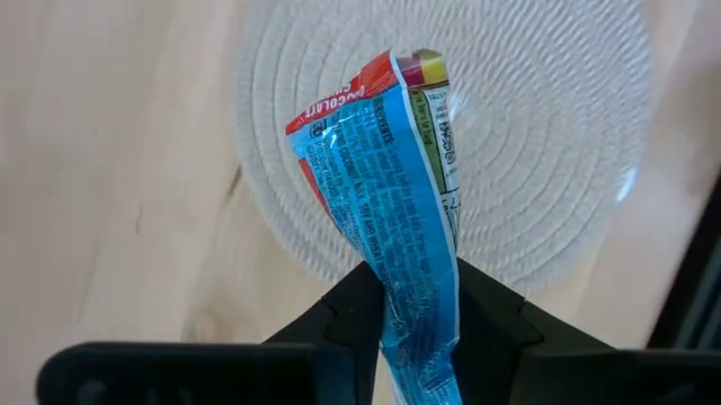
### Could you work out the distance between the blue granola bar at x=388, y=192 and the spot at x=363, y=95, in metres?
approx. 0.020 m

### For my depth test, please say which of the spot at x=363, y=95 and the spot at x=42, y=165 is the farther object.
the spot at x=42, y=165

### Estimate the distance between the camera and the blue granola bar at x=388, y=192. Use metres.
approx. 0.074 m

